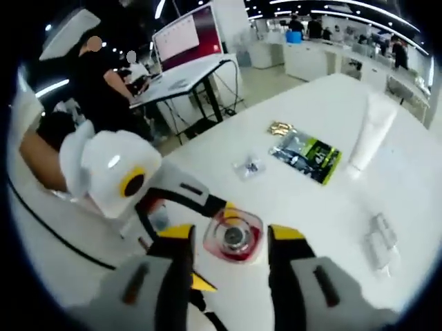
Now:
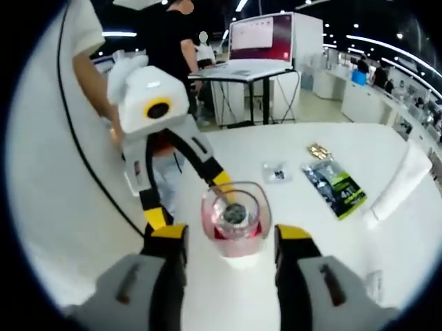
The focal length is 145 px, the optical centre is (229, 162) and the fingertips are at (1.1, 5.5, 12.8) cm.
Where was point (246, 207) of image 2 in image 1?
[241, 228]
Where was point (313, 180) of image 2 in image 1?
[285, 159]
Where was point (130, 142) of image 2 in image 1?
[122, 223]
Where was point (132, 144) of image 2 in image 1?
[125, 224]
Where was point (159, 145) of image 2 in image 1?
[148, 204]
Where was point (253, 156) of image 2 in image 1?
[221, 160]
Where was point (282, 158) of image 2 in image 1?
[249, 150]
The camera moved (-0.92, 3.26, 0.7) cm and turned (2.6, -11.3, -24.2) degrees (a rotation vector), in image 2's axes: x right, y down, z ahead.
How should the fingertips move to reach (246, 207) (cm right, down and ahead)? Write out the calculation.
Same point in image 1: (241, 228)
Lens distortion: too large to triangulate
Estimated depth ≈ 11.2 cm
Right of the camera = (x − centre x) × depth ÷ focal length = (246 − 229) × 11.2 ÷ 145 = 1.3 cm
Down from the camera = (y − centre y) × depth ÷ focal length = (207 − 162) × 11.2 ÷ 145 = 3.5 cm
From the fingertips = (right, down, depth) − fingertips = (1.3, 3.5, 11.2) − (1.1, 5.5, 12.8) = (0.2, -2.0, -1.6) cm
Would closing now pinch that exact spot? no
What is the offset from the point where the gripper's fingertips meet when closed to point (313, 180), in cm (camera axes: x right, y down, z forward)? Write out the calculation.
Same point in image 1: (285, 159)
Lens distortion: too large to triangulate
Estimated depth ≈ 28.1 cm
Right of the camera ≈ 18.6 cm
Down from the camera ≈ 4.0 cm
From the fingertips = (right, down, depth) − fingertips = (18.6, 4.0, 28.1) − (1.1, 5.5, 12.8) = (17.5, -1.5, 15.3) cm
Would closing now pinch that exact spot? no
